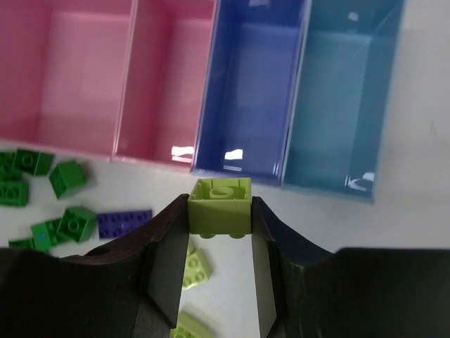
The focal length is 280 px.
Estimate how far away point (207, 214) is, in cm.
13.7
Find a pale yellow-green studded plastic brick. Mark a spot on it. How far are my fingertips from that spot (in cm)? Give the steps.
Where the fingertips would meet: pixel (220, 202), depth ≈ 14.9 cm
Pale yellow-green studded plastic brick: pixel (219, 201), depth ≈ 13.4 cm
Ahead = object depth - fingertip depth = 13.4 - 14.9 = -1.5 cm
Right of the fingertips ≈ 0.0 cm
Down from the fingertips ≈ -0.3 cm
Distance = sqrt(ahead^2 + right^2 + down^2) = sqrt((-1.5)^2 + 0.0^2 + (-0.3)^2) = 1.5 cm
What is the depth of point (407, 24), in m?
0.276
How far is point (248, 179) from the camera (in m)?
0.155
